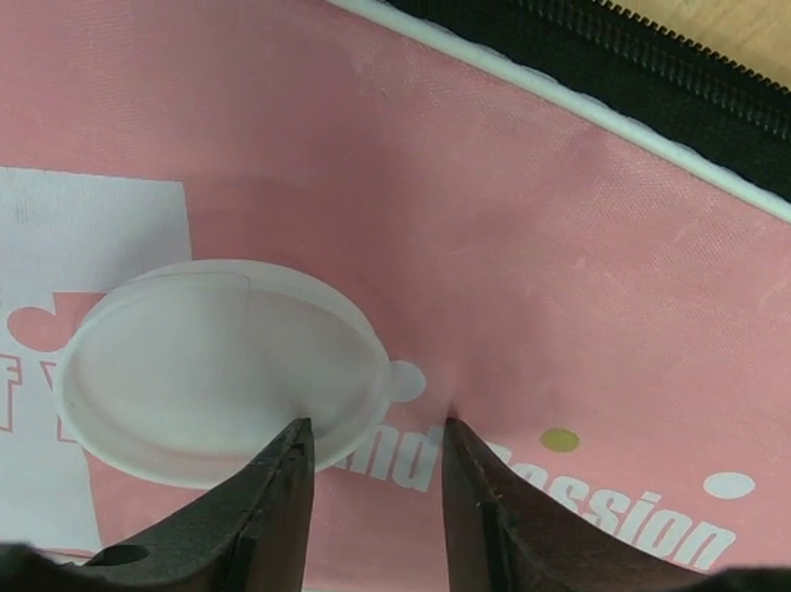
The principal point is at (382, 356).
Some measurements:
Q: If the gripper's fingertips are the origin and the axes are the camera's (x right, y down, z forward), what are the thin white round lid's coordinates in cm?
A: (-3.1, -1.9, -2.2)
